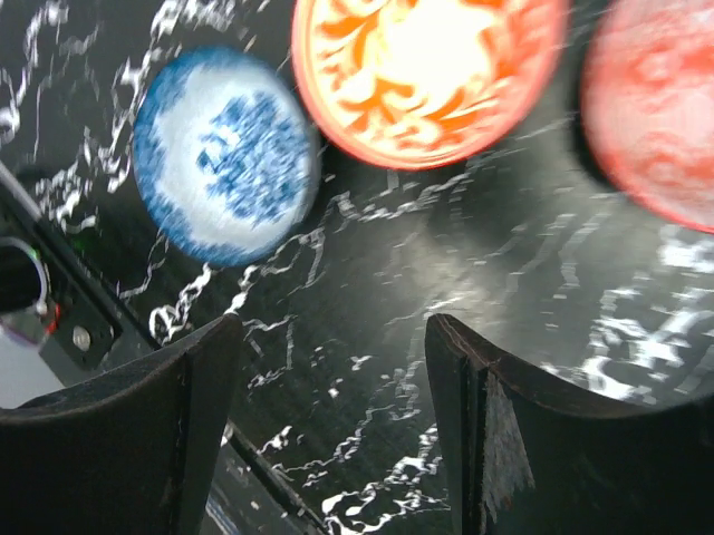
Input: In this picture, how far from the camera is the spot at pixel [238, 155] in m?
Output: Approximately 0.284 m.
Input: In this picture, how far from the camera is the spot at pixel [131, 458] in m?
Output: Approximately 0.072 m.
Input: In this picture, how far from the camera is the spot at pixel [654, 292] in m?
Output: Approximately 0.228 m.
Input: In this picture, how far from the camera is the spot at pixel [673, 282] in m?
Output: Approximately 0.224 m.
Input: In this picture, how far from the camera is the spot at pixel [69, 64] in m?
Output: Approximately 0.329 m.
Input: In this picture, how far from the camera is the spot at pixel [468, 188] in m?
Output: Approximately 0.249 m.
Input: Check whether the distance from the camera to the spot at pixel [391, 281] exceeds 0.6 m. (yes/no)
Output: No.
